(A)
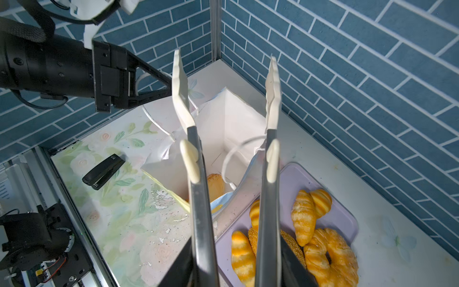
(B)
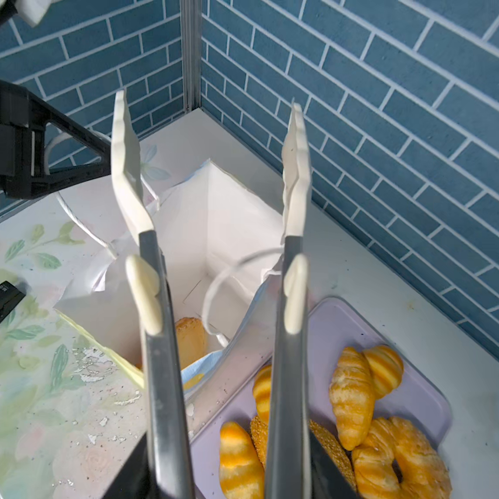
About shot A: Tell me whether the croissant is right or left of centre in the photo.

right

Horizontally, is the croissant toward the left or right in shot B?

right

